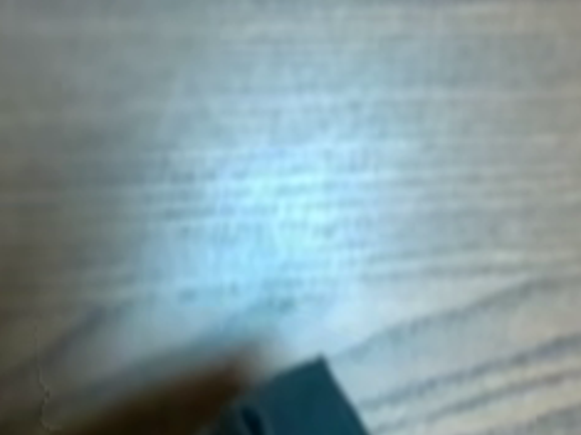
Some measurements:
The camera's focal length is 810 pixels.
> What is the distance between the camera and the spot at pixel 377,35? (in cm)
23.8 cm
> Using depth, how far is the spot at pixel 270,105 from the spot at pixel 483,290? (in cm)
8.2 cm
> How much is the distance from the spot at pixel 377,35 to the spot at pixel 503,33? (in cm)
3.8 cm
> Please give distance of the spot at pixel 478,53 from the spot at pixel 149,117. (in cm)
9.8 cm
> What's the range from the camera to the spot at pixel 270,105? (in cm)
23.0 cm
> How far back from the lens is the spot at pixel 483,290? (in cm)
24.0 cm
